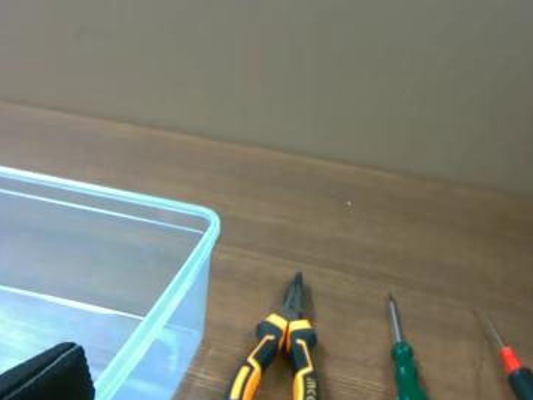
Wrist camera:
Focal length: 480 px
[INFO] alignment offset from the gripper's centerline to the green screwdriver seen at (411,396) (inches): right: 2, down: 6
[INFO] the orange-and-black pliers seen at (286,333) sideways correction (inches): left: 1
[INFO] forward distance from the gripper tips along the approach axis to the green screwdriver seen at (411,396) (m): 0.15
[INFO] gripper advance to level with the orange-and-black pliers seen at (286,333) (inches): 8
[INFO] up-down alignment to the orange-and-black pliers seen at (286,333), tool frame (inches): down: 6
